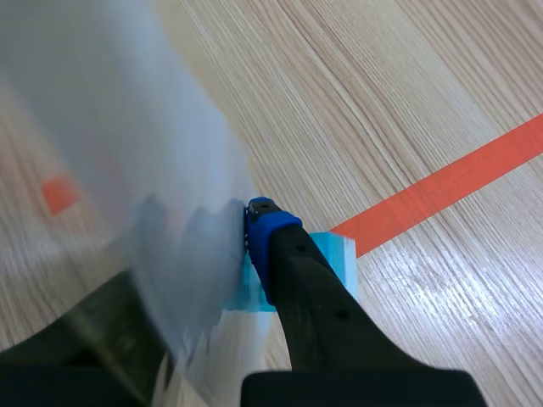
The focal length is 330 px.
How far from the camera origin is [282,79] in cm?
21.1

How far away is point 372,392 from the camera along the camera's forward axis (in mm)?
45

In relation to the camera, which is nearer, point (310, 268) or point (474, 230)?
point (310, 268)

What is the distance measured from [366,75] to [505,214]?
11.8cm

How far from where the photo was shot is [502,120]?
20.3 centimetres

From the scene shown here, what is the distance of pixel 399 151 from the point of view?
0.198 metres

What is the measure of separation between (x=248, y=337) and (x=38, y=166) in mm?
161

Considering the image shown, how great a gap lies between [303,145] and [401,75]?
0.080 m

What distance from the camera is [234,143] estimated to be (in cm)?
19.2

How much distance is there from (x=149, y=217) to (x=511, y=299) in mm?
196

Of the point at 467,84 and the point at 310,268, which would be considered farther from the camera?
the point at 467,84

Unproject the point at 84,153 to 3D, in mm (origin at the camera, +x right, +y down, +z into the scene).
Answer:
(-104, -27, 178)

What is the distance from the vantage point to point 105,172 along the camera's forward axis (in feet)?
0.576

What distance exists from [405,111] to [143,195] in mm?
161

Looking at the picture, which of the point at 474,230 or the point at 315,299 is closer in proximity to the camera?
the point at 315,299

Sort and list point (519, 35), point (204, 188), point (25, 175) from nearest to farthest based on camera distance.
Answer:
point (204, 188) < point (25, 175) < point (519, 35)

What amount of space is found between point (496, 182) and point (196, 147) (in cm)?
17.4

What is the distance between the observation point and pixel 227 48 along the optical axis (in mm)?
217

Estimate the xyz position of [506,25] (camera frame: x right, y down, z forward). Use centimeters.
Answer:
(15.4, -11.8, 22.0)

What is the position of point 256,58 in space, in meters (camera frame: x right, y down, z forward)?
(-0.013, -0.093, 0.215)

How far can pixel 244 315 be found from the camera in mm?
157

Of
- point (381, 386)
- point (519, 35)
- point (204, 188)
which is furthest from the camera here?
point (519, 35)

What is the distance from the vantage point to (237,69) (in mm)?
213
